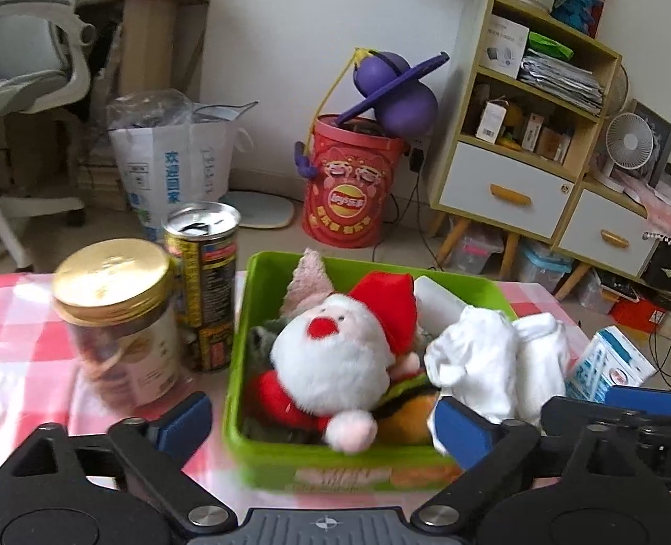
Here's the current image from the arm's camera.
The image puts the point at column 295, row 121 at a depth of 121cm.
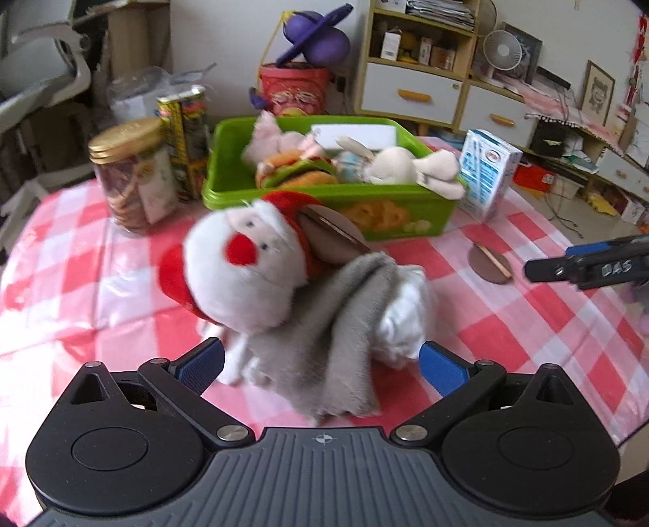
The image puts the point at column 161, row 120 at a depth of 25cm.
